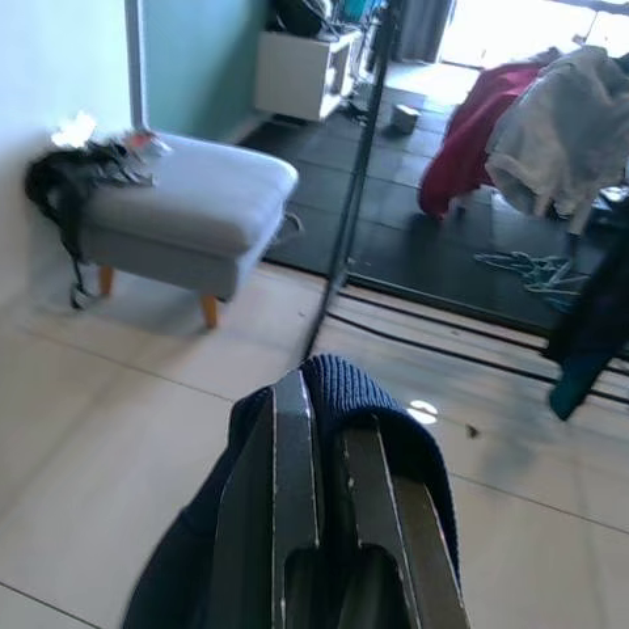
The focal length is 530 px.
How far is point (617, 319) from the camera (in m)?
0.96
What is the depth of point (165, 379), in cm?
116.4
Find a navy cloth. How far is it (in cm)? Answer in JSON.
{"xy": [353, 409], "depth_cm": 7.6}
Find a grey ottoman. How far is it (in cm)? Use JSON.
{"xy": [222, 223], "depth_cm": 111.5}
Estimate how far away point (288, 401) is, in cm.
8.1
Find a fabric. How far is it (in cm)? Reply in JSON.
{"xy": [560, 144], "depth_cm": 94.8}
